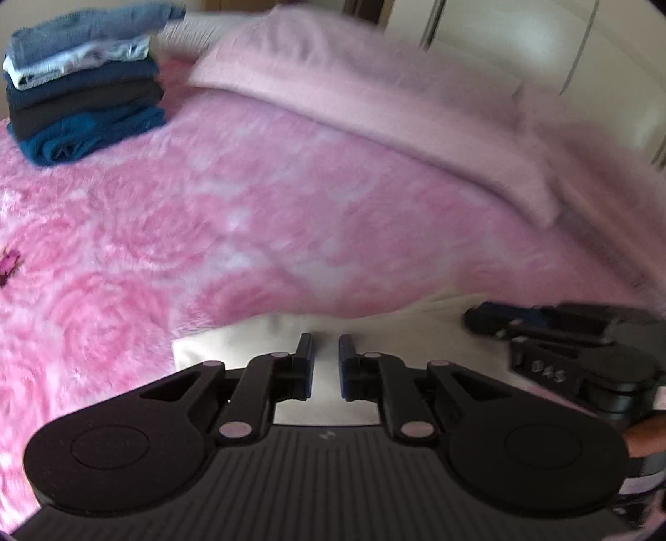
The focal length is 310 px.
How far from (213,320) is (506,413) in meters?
0.216

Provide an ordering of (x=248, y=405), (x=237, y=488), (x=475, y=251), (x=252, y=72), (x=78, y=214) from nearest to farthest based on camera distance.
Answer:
(x=237, y=488), (x=248, y=405), (x=78, y=214), (x=475, y=251), (x=252, y=72)

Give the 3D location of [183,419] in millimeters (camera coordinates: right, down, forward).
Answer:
(-33, 33, 60)

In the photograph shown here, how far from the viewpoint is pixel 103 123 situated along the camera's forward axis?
1.101 ft

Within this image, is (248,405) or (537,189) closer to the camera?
(248,405)

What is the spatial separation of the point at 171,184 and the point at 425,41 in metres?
1.952

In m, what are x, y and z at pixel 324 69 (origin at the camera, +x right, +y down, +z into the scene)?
(-0.006, -0.339, 0.439)

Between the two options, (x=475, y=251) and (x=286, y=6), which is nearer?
(x=475, y=251)

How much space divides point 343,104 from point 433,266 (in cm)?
30.5

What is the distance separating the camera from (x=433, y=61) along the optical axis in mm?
495

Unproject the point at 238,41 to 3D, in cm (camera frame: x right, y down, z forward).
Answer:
(-16.6, -43.1, 44.2)

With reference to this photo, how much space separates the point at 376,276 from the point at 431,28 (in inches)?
78.44

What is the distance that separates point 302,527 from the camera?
37 mm

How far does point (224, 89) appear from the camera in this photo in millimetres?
491

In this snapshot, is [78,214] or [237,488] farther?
[78,214]

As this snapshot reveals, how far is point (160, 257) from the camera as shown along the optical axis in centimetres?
25.7

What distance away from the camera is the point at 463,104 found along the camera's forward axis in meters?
0.429

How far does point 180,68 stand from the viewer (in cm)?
58.6

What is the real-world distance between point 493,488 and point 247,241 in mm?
287

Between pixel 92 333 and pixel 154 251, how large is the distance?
99 mm

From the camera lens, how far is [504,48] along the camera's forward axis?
1.312 meters

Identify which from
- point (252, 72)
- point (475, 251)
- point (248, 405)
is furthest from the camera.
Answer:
point (252, 72)

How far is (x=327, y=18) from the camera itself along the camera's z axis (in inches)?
20.27
